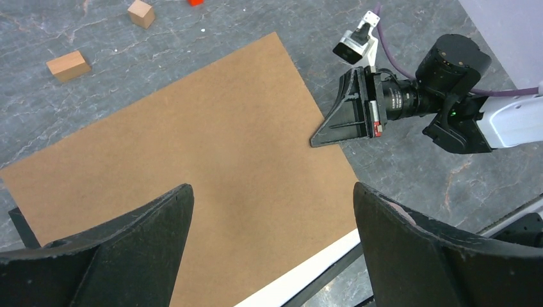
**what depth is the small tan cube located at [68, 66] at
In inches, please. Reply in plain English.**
Somewhere near 16.9 inches.

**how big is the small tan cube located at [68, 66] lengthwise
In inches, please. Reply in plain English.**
My estimate is 2.0 inches.

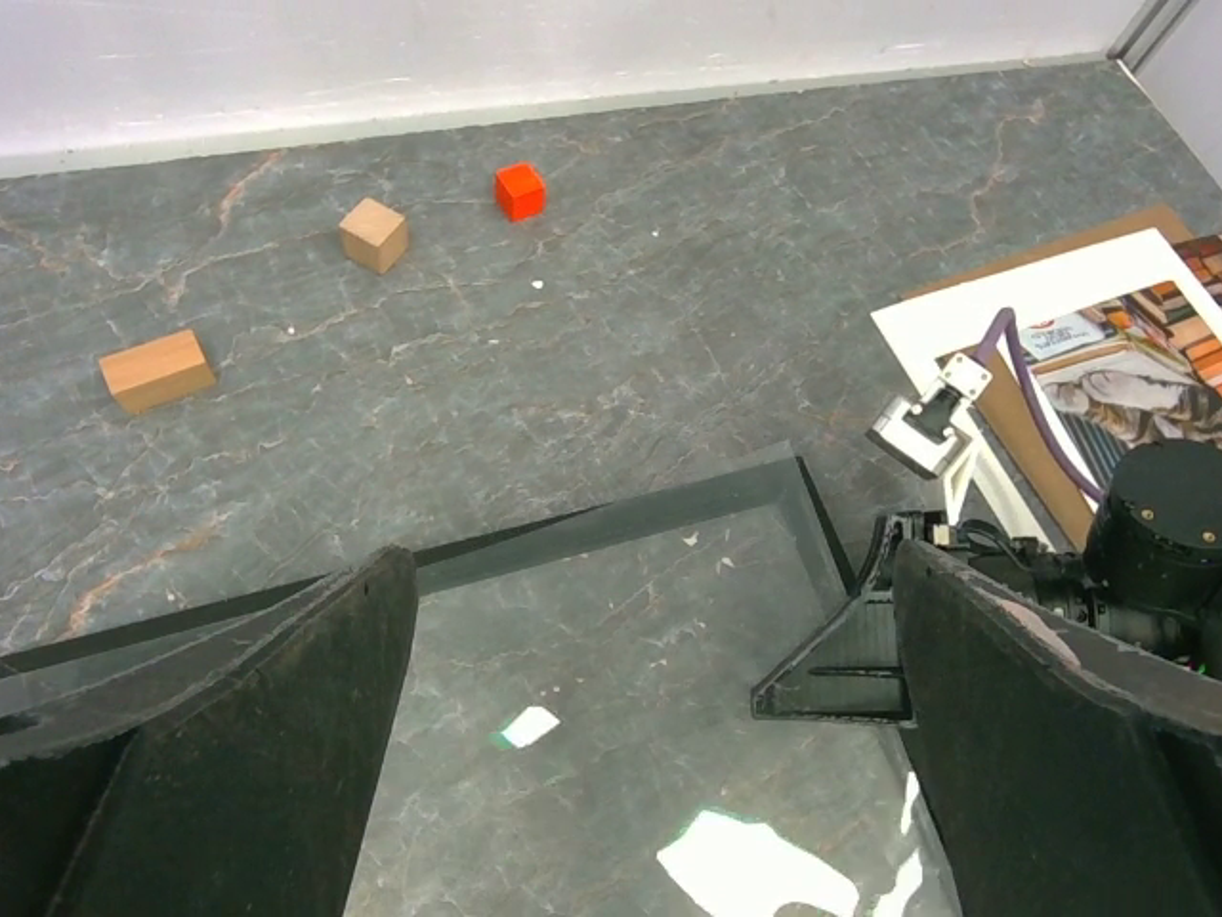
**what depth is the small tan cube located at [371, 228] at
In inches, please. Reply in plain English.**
Somewhere near 20.2 inches.

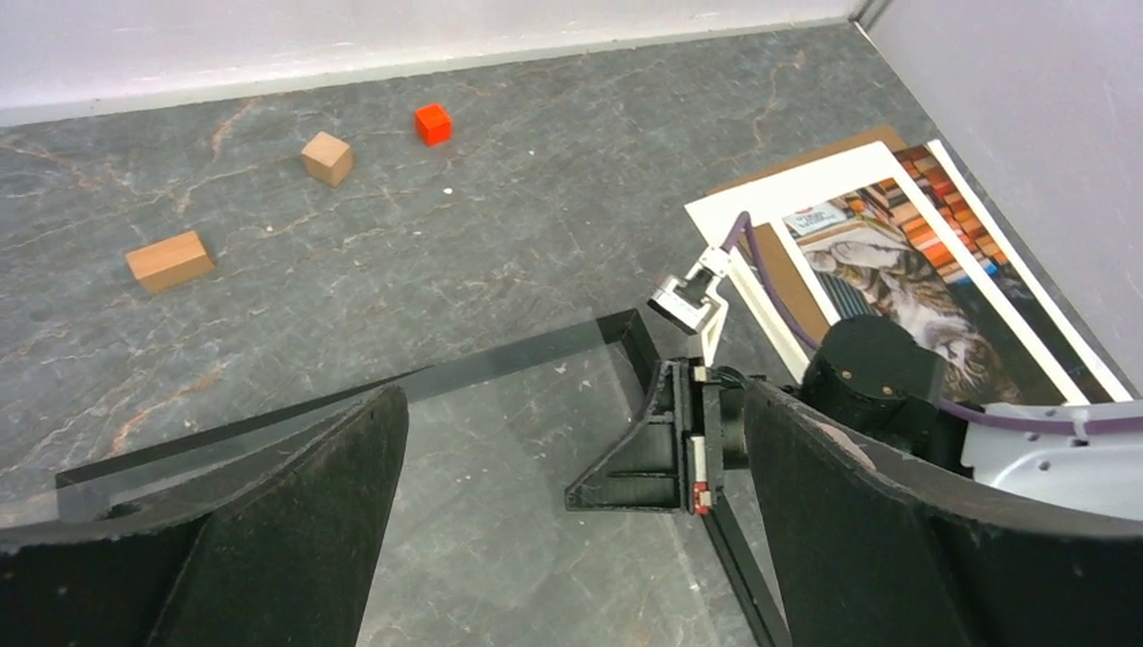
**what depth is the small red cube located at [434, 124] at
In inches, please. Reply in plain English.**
Somewhere near 21.7 inches.

